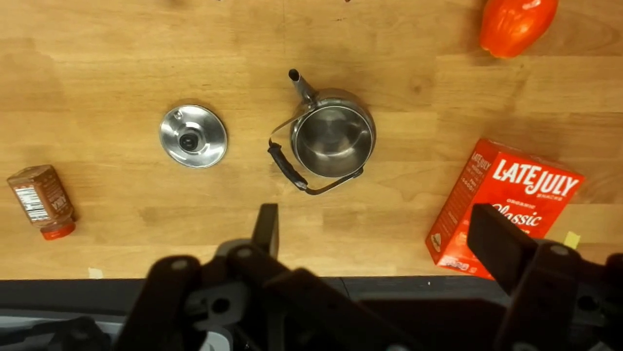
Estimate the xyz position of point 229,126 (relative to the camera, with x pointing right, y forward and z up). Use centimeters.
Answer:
(-12.0, 51.3, 7.4)

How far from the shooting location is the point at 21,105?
0.50 metres

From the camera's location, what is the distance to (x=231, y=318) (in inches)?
4.47

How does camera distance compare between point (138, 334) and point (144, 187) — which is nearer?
point (138, 334)

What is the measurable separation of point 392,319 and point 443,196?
0.52m

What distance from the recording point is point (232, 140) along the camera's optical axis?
0.52 meters

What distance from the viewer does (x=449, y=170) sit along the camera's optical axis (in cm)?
55.0

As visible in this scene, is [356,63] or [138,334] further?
[356,63]

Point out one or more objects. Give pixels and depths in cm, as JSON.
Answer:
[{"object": "fallen spice jar", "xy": [42, 200], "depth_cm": 51.2}, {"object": "lid", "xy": [207, 128], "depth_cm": 50.2}, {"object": "tea pot", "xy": [336, 142], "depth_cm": 52.4}]

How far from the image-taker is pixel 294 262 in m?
0.62

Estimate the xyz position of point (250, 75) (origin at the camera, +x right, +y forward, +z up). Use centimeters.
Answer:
(-8.4, 48.3, 13.8)

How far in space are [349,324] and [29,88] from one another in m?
0.59

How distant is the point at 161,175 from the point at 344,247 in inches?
12.54

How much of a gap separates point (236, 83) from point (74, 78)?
21.6cm

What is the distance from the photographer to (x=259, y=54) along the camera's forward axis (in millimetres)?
472

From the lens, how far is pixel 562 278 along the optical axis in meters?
0.10

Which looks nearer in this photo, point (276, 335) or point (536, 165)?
point (276, 335)

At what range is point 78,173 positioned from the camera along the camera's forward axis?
0.54 meters
